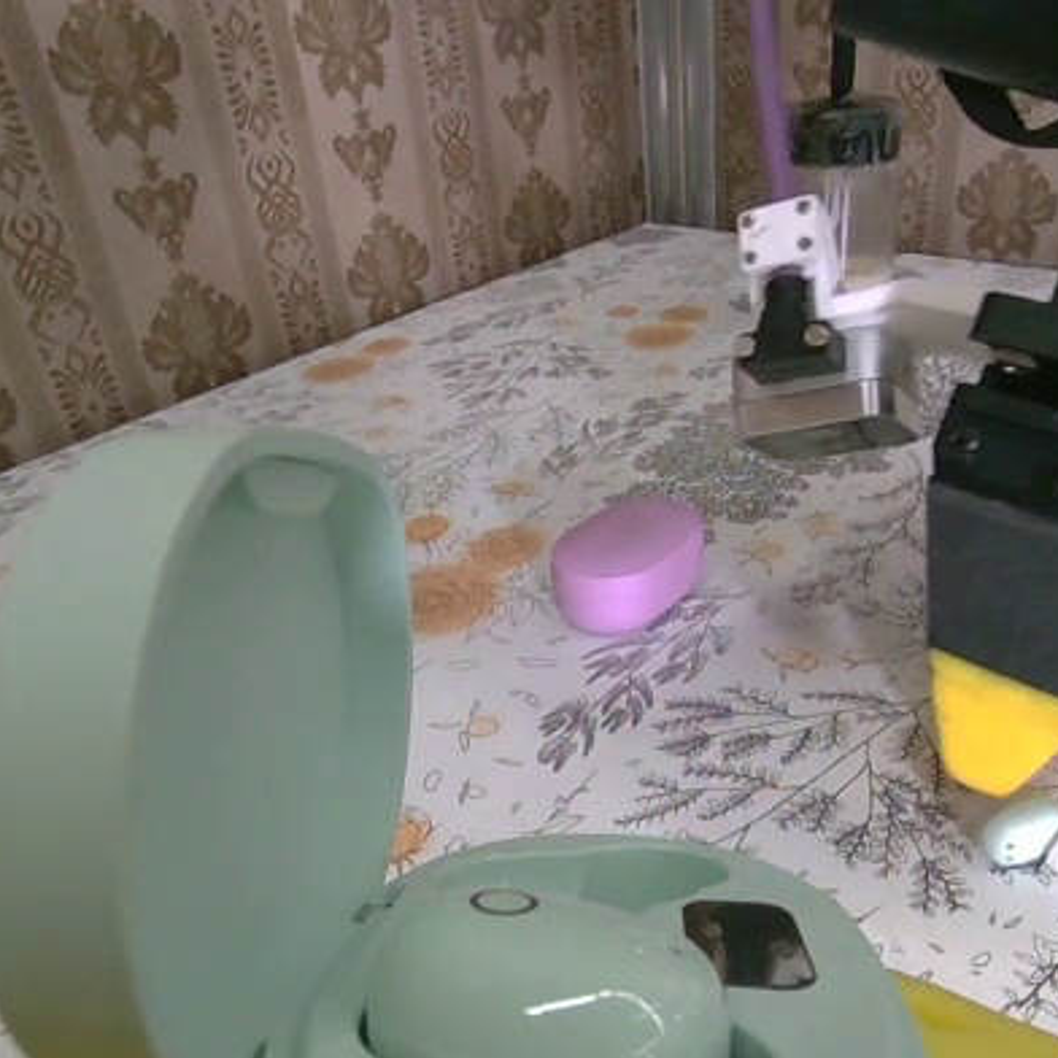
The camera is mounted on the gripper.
hey, in this photo is the pink case at x=627, y=565 on the left or right side of the charging case at x=190, y=730? Answer in JSON.
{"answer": "right"}
What vertical direction in the picture is the charging case at x=190, y=730 from the pink case at x=627, y=565, up or down? Answer in JSON.
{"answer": "down"}
Is the pink case at x=627, y=565 narrow enough for the fingers, given they open to 3.4 cm? Answer in JSON.
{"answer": false}
